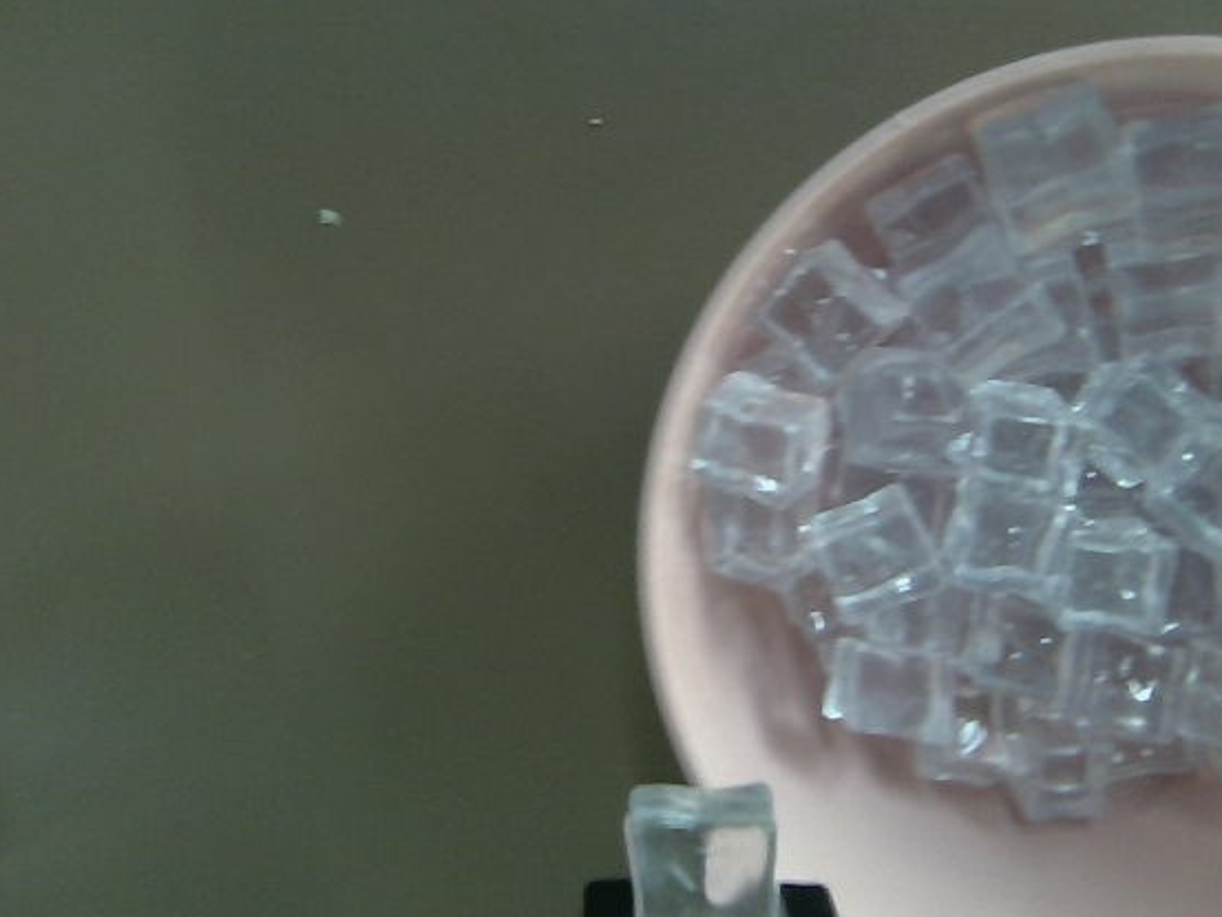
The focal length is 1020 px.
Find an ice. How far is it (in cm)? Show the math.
Position in the image: (697, 840)
Edges: (628, 850), (774, 850)
Size in pixels = 774 - 628 = 146 px
Real size ≈ 1.9 cm
Depth = focal length · real size / size in pixels = 1020 · 1.9 / 146 = 13.3 cm
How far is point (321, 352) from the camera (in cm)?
30.5
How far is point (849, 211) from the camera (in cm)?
22.4
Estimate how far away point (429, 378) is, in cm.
30.2
